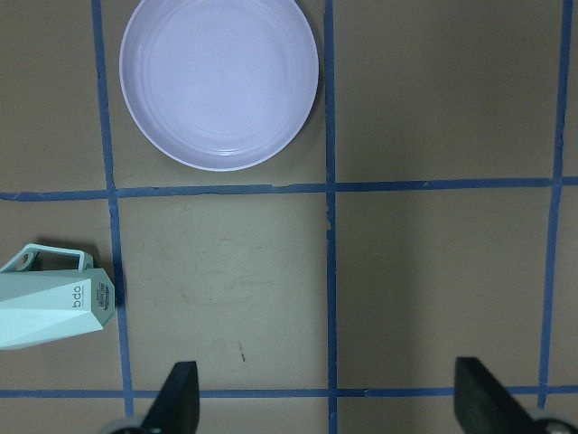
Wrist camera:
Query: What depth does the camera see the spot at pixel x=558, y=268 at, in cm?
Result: 45.8cm
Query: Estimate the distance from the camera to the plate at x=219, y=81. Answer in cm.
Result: 43.6cm
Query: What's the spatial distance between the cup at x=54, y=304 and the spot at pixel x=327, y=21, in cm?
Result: 39.4cm
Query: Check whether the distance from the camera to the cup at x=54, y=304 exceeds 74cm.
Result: no
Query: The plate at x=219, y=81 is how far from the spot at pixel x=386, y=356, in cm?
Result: 35.4cm
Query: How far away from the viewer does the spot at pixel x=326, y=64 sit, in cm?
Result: 43.3cm
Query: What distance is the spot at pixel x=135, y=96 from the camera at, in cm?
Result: 42.7cm
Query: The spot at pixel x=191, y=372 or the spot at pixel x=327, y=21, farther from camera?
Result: the spot at pixel x=327, y=21
